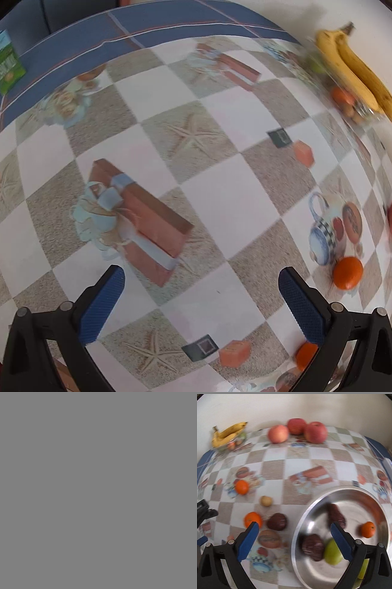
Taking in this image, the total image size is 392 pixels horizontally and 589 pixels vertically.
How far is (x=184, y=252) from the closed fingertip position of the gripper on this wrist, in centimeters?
1.3

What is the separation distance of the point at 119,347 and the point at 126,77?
257 mm

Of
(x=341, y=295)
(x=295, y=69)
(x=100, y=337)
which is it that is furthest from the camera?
(x=295, y=69)

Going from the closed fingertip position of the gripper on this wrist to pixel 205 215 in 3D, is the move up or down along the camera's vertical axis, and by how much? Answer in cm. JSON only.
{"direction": "up", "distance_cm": 3.1}

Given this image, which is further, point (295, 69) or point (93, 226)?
point (295, 69)

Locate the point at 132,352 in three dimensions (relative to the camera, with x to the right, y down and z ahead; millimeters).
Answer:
(-52, 123, 102)

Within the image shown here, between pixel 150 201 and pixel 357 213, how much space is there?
24.6cm

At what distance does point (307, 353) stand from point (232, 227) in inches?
5.99

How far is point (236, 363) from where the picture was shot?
0.111 m

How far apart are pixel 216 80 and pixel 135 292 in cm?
21.9

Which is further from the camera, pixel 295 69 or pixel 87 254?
pixel 295 69

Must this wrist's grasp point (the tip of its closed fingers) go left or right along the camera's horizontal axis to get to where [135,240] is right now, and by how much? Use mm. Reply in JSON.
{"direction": "left", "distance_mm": 47}

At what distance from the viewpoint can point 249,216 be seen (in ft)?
0.481

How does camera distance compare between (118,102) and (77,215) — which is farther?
(118,102)

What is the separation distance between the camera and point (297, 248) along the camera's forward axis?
0.485ft

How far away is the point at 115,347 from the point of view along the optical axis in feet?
0.328

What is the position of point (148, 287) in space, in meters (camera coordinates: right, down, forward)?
(-0.035, 0.066, 0.119)

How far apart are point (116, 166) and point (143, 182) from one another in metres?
0.027

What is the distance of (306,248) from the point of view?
0.150m

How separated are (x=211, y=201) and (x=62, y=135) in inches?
5.96

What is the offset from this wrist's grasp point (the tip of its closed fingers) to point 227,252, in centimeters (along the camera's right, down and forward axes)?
(2.1, -0.2, 0.9)

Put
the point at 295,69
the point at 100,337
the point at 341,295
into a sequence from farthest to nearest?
the point at 295,69, the point at 341,295, the point at 100,337

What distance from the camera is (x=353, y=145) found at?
0.202 metres

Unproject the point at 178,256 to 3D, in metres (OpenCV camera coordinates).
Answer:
(-0.013, 0.044, 0.129)

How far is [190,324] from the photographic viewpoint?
0.116m

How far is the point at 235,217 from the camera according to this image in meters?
0.144

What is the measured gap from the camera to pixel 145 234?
0.129 m
